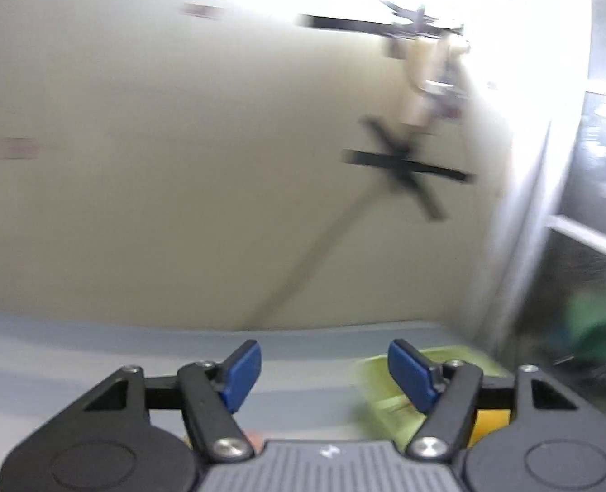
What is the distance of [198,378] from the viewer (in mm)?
90

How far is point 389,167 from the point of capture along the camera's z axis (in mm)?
450

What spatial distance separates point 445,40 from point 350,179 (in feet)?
0.78

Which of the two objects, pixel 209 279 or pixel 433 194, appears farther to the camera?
pixel 433 194

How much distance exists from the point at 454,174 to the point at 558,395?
49.4 cm

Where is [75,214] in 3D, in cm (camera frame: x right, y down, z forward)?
(-27.0, -4.1, 33.3)

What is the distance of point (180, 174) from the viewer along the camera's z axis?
0.37 m

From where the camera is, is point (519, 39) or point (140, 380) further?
point (519, 39)

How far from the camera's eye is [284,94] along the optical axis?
1.228 feet

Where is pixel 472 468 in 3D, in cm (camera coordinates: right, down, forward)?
(3.0, 4.0, 4.6)

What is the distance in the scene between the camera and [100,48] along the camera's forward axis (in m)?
0.28

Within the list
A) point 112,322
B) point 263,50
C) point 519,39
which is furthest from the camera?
point 519,39

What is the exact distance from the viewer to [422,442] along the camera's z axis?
0.06 metres

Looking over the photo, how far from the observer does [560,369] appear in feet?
1.47

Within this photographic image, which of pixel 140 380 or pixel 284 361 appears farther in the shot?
pixel 284 361

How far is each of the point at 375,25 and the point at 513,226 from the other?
42.8 cm

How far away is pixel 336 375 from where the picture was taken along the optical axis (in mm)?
390

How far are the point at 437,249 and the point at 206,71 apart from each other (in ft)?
1.47

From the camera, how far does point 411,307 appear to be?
0.57m

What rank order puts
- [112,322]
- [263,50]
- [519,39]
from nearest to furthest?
[263,50] → [112,322] → [519,39]

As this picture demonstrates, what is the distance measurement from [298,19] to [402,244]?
36.1 centimetres

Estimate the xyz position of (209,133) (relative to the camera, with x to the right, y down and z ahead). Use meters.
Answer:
(-0.108, -0.129, 0.361)

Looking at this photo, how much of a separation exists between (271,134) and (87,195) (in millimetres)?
231
